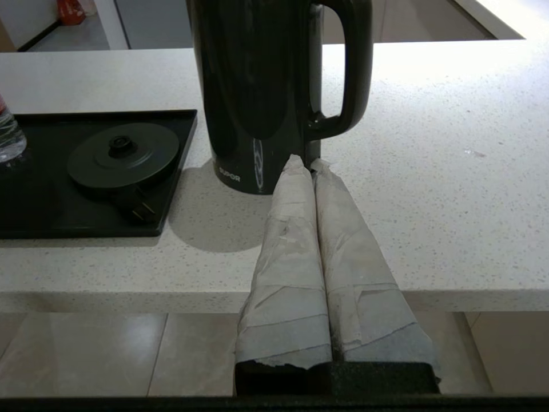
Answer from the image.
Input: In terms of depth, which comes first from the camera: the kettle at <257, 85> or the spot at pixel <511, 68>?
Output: The kettle at <257, 85>.
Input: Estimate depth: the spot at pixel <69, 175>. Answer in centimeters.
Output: 44.1 centimeters.
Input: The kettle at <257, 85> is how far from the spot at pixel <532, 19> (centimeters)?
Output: 78.1 centimeters.
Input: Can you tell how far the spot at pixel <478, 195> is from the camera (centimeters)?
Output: 41.2 centimeters.
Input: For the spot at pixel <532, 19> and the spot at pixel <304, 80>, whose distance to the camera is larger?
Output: The spot at pixel <532, 19>.
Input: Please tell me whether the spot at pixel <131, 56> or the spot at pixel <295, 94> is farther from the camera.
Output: The spot at pixel <131, 56>.
